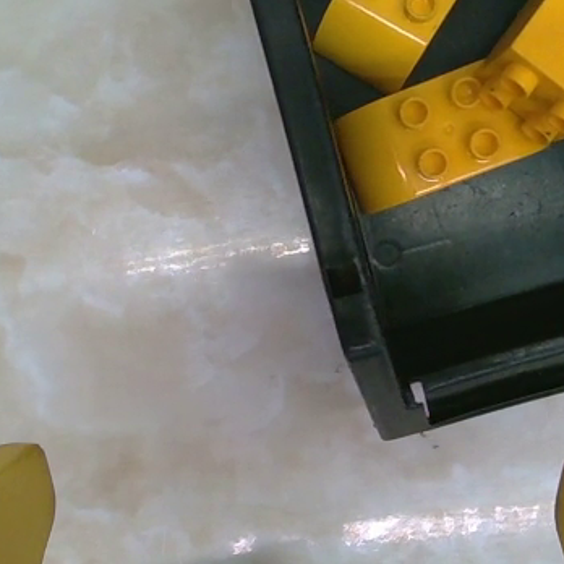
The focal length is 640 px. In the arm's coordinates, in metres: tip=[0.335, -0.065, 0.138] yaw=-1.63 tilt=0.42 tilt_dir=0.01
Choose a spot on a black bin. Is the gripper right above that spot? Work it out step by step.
Black bin: at (334, 243)
Where the gripper would land: (314, 334)
Error right in the image: about 0.005 m
Error up in the image: about 0.033 m
Image right, in the arm's axes = (cos(yaw), sin(yaw)) = (cos(-1.63), sin(-1.63)) = (-0.059, -0.998)
Image up, in the arm's axes = (-sin(yaw), cos(yaw)) = (0.998, -0.059)
Move = error right * image right + error up * image up = 0.005 * (-0.059, -0.998) + 0.033 * (0.998, -0.059) = (0.033, -0.007) m
New position = tip + move = (0.335, -0.065) + (0.033, -0.007) = (0.368, -0.072) m
Length of the move = sqrt(0.033^2 + (-0.007)^2) = 0.034 m
Lined up (within 0.02 m)? 0.034 >= 0.02, so no
